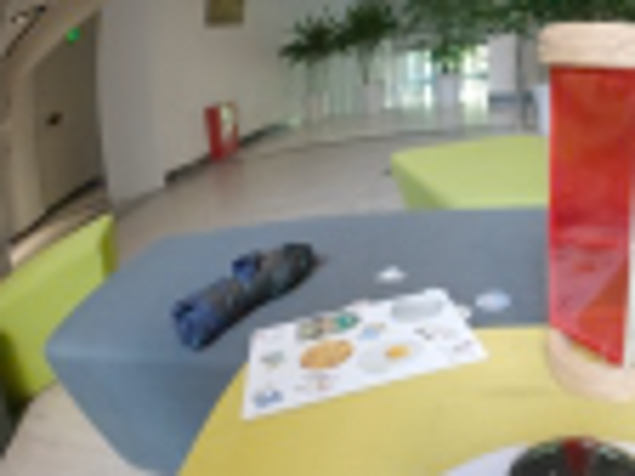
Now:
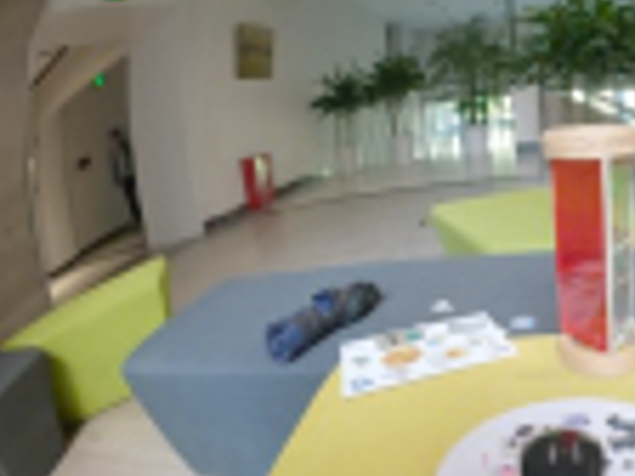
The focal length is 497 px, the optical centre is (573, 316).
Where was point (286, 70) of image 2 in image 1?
[257, 17]
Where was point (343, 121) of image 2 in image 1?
[312, 69]
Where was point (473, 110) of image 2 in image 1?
[446, 59]
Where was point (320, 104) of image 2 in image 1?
[290, 52]
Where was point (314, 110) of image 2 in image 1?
[284, 58]
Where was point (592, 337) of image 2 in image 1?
[598, 339]
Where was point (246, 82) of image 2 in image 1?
[216, 30]
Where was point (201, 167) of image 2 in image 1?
[165, 117]
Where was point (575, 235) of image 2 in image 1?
[582, 188]
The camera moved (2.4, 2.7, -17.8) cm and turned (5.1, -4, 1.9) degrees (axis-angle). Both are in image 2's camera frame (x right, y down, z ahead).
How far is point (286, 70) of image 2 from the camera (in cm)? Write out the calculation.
In image 1: (257, 17)
Lens distortion: too large to triangulate
Depth by eye ≈ 487.6 cm
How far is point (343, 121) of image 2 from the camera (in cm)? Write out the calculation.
In image 1: (312, 69)
Lens distortion: too large to triangulate
Depth by eye ≈ 594.0 cm
